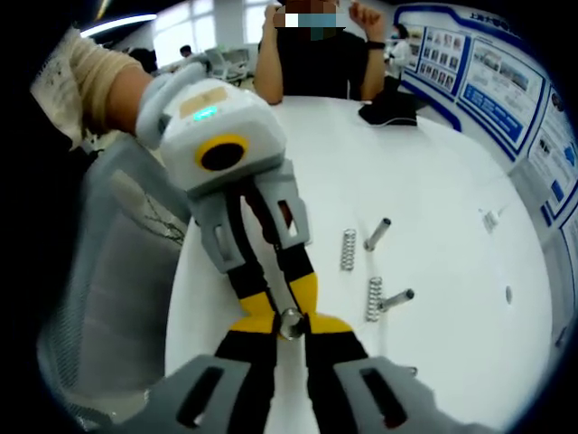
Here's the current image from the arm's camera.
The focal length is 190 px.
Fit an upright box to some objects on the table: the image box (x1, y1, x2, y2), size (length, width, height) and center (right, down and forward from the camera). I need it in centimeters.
metal pin: [378, 289, 415, 312]; [1.4, 1.1, 5.8]; [10.7, 8.6, 16.0] cm
metal pin: [364, 218, 391, 251]; [1.2, 1.1, 5.8]; [10.2, 2.3, 20.6] cm

